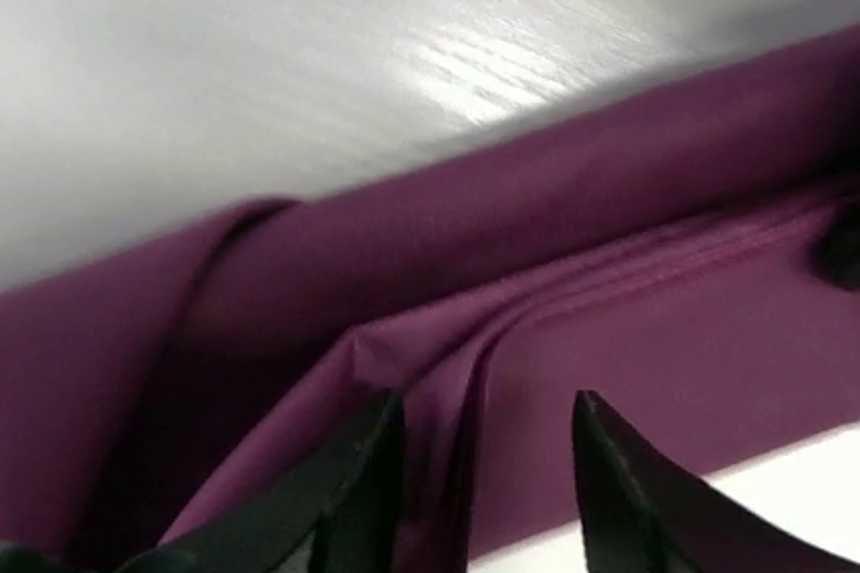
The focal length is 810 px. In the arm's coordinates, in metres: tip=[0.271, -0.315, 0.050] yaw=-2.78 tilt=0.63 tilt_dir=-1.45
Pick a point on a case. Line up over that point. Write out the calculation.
Case: at (707, 329)
Going straight down, the gripper lands at: (472, 383)
Error right in the image: about 0.054 m
Error up in the image: about 0.006 m
Image right, in the arm's axes = (cos(yaw), sin(yaw)) = (cos(-2.78), sin(-2.78)) = (-0.935, -0.354)
Image up, in the arm's axes = (-sin(yaw), cos(yaw)) = (0.354, -0.935)
Move = error right * image right + error up * image up = 0.054 * (-0.935, -0.354) + 0.006 * (0.354, -0.935) = (-0.048, -0.025) m
Target = tip + move = (0.271, -0.315) + (-0.048, -0.025) = (0.223, -0.340) m
Distance to move = sqrt((-0.048)^2 + (-0.025)^2) = 0.054 m
Already lined up (within 0.02 m)? 0.054 >= 0.02, so no
